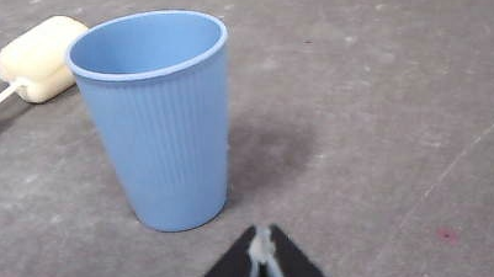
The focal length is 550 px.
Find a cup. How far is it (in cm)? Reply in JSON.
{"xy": [150, 57], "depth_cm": 32.3}
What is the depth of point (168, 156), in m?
0.282
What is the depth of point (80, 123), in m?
0.428
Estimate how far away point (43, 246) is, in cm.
31.6
